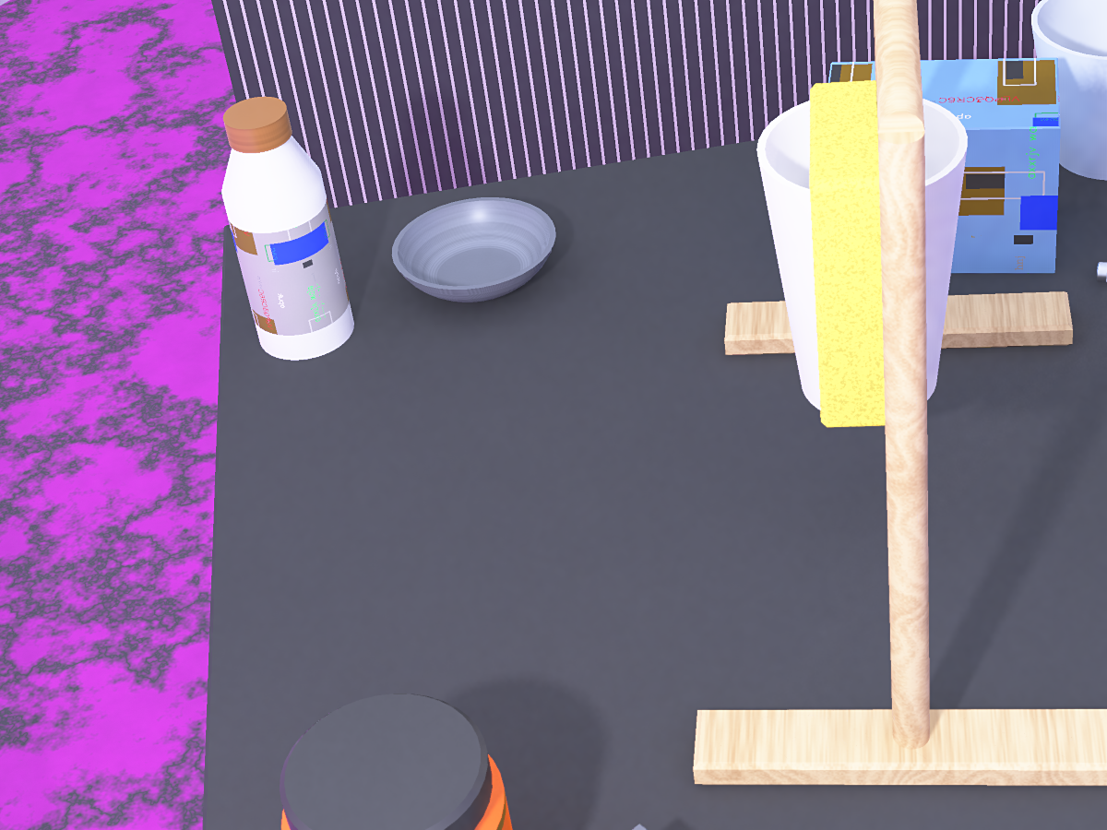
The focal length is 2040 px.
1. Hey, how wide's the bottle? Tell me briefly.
Roughly 1.9 inches.
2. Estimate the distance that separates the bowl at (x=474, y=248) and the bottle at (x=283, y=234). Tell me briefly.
Roughly 5.1 inches.
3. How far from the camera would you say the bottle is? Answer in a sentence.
Its depth is about 38.0 inches.
